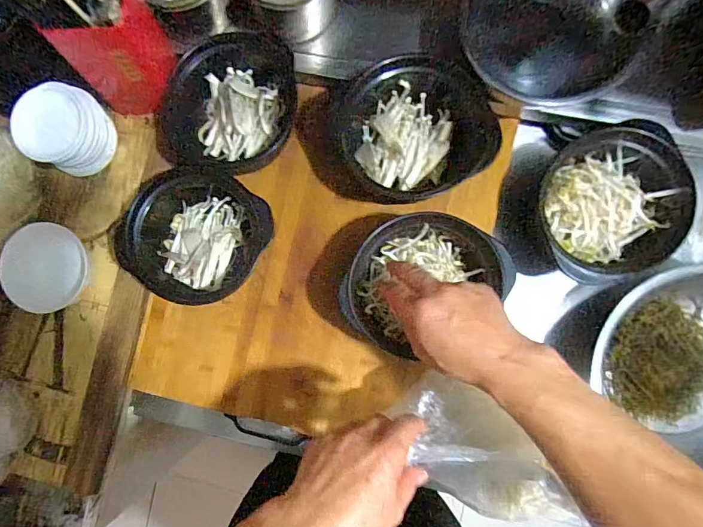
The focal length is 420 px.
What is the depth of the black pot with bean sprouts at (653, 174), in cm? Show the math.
Edges: (619, 124), (619, 280)
Actual size: about 18.9 cm
Size in pixels = 280 - 124 = 156 px
Distance = focal length * actual size / size in pixels = 420 * 18.9 / 156 = 50.9 cm
